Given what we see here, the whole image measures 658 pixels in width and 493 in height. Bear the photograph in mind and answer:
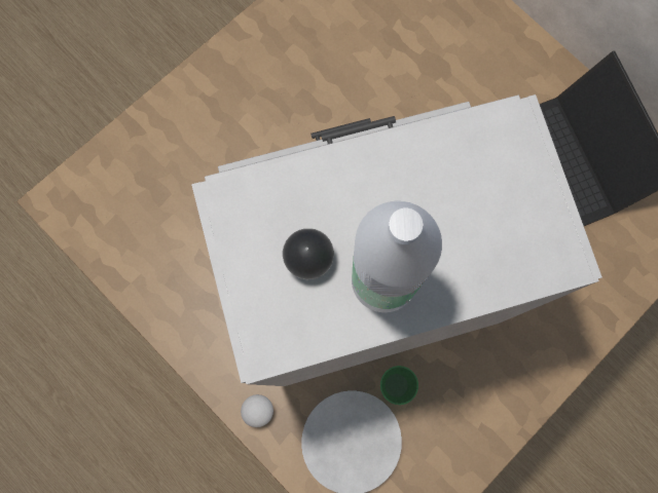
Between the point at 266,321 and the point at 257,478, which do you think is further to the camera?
the point at 257,478

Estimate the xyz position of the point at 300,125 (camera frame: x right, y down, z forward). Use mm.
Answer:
(-65, -281, 1577)

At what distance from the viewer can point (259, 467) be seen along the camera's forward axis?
2.183 metres

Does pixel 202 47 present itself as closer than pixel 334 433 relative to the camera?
No

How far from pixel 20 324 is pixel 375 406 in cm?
141.7

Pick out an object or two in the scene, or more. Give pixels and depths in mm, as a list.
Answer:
- bottle (394, 255): 628 mm
- plate (352, 442): 1423 mm
- ball (307, 254): 842 mm

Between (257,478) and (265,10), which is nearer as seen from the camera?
(265,10)

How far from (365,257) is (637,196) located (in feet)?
3.344

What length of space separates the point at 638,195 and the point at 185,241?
100.5 cm

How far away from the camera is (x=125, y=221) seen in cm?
153.6

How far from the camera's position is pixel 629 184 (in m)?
1.451

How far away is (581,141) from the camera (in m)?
1.539

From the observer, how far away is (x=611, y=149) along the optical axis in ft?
4.826

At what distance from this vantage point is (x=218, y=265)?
0.908 meters

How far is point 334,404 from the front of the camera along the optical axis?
1431 millimetres

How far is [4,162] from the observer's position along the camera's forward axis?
2412 millimetres

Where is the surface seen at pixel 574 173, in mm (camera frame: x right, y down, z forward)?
(567, -170, 1530)

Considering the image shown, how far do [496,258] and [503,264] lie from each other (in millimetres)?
13
